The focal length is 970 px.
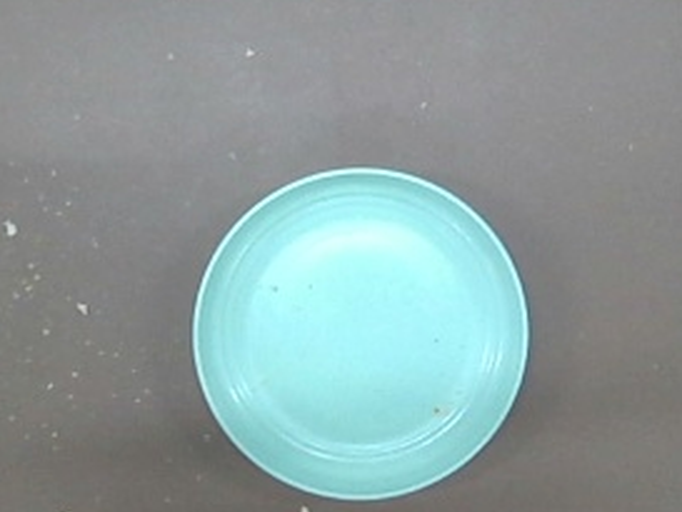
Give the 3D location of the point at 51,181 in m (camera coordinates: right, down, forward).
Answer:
(-0.177, -0.045, 0.589)

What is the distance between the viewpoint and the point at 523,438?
0.599 metres

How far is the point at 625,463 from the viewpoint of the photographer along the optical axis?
60.0 cm

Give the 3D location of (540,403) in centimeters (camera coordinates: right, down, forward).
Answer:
(12.3, 9.2, 59.8)

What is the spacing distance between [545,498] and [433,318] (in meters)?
0.135

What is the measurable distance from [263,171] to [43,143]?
135 millimetres

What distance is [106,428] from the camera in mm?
596

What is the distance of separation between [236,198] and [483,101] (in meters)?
0.161

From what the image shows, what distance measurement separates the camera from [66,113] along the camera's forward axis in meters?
0.587

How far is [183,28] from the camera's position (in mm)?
585

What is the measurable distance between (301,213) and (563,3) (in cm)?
20.1

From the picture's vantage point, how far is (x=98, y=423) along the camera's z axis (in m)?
0.596

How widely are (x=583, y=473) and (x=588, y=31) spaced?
10.65 inches

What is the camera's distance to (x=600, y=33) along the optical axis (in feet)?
1.930

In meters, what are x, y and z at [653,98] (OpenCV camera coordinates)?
(0.188, -0.094, 0.590)

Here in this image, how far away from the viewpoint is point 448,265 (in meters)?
0.585

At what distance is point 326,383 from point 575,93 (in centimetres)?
23.2

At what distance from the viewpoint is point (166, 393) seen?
1.955 feet
